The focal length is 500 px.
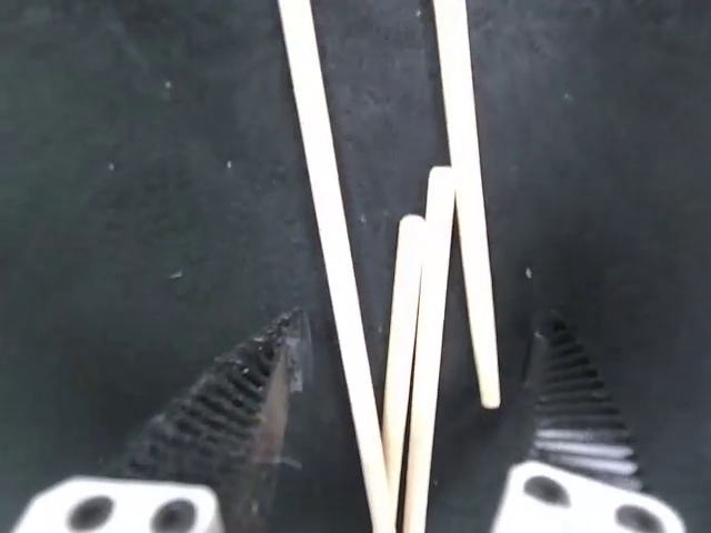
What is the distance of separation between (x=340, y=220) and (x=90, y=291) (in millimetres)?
61

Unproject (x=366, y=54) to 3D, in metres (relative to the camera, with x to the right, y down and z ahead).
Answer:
(0.004, -0.043, 0.106)

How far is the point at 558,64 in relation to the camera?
0.11 meters

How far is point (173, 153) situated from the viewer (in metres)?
0.11

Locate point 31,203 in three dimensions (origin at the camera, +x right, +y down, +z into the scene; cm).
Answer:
(-7.1, -1.2, 11.3)

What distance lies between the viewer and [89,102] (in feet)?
0.35

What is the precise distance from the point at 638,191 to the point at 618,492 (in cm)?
7.0

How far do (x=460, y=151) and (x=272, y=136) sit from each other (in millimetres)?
41

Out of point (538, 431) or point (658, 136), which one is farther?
point (658, 136)

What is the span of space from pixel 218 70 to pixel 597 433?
10.1 centimetres

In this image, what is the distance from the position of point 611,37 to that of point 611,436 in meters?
0.08

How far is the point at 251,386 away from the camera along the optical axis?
0.10 m

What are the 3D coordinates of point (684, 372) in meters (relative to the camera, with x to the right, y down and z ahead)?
(0.086, 0.029, 0.129)

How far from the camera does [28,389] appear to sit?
12.5 centimetres

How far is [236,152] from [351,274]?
38 mm

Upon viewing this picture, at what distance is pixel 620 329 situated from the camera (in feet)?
0.41

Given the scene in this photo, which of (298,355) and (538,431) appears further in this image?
(298,355)

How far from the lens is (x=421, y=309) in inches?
4.78

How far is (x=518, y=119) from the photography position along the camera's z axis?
0.11 meters

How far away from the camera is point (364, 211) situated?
11.5 cm
